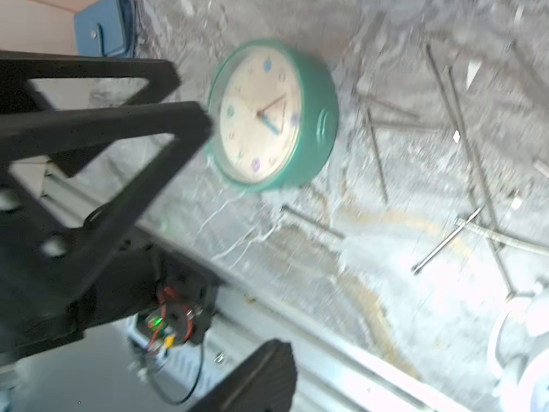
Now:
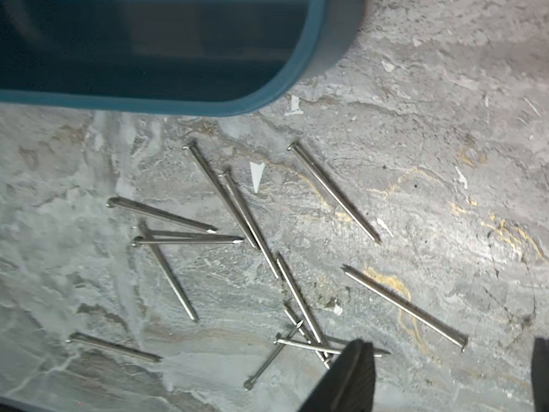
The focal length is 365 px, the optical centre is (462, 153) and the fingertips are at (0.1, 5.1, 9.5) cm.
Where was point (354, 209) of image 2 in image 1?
out of view
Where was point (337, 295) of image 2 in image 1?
[519, 186]
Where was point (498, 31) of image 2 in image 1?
out of view
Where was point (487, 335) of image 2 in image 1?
out of view
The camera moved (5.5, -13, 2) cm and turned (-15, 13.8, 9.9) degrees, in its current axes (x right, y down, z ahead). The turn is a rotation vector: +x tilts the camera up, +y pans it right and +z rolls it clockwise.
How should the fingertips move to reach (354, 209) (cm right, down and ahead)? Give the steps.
Match in image 1: out of view, so can't triangulate
Depth ≈ 21.5 cm
Right of the camera ≈ -6.3 cm
Down from the camera ≈ 3.1 cm
From the fingertips = (right, down, depth) - fingertips = (-6.3, 3.1, 21.5) - (0.1, 5.1, 9.5) = (-6.4, -2.0, 12.0) cm
Between the fingers? no
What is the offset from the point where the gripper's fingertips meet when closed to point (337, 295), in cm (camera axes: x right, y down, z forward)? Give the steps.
Match in image 1: (519, 186)
Lens distortion: small
Without the rotation = (519, 186) rotated by (15, -13.8, -9.9) degrees = (427, 87)
Disparity in y = 87 - 295 = -208 px
Pixels from centre = 87 - 153 = -66 px
Depth = (focal length · move down - pixels from centre · move ahead) / disparity = (365 · (-13) - (-66) · 2) / (-208) = (-4745 - (-132)) / (-208) = -4613 / (-208) = 22.2 cm
Right of the camera ≈ -7.6 cm
Down from the camera ≈ 8.0 cm
From the fingertips = (right, down, depth) - fingertips = (-7.6, 8.0, 22.2) - (0.1, 5.1, 9.5) = (-7.7, 2.9, 12.7) cm
Between the fingers? no
